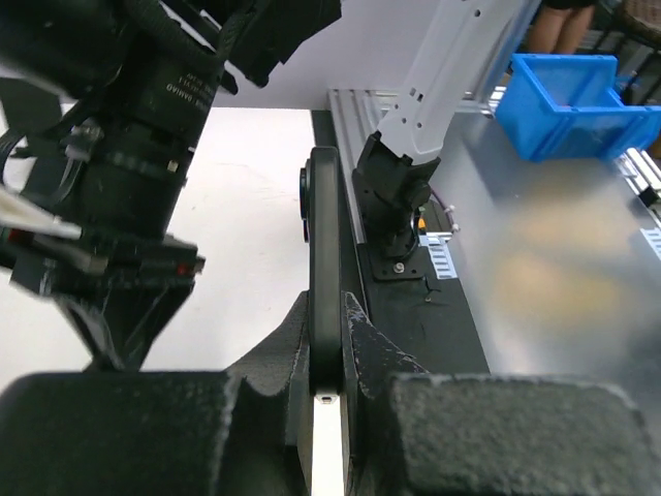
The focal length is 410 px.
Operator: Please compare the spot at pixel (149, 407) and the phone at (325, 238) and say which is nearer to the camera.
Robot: spot at pixel (149, 407)
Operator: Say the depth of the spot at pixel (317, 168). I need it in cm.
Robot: 11.1
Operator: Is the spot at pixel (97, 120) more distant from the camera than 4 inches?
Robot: Yes.
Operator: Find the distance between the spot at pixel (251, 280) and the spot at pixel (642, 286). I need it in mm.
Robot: 555
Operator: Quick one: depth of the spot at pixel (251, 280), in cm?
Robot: 50.0
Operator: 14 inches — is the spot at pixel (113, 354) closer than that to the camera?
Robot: Yes.
